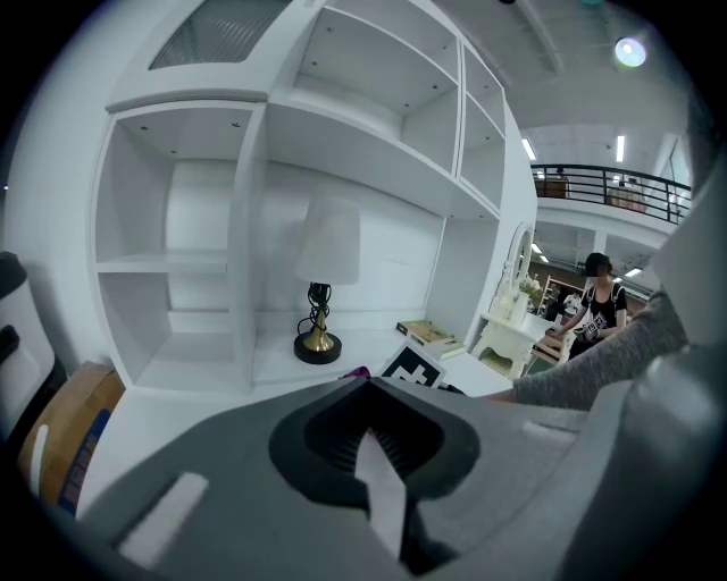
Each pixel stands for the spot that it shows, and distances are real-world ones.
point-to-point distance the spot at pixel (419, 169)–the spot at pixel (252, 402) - 59 cm.
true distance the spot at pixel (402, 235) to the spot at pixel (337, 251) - 37 cm.
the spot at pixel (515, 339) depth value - 94 cm.
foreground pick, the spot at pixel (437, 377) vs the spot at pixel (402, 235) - The spot at pixel (437, 377).
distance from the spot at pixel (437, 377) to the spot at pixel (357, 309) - 46 cm.
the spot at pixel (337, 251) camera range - 33 cm.
